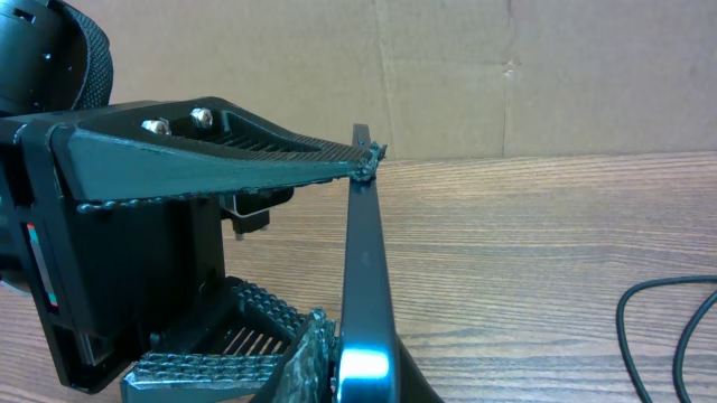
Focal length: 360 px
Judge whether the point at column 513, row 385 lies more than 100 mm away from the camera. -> yep
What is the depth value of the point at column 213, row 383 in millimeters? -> 119
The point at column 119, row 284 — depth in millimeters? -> 121
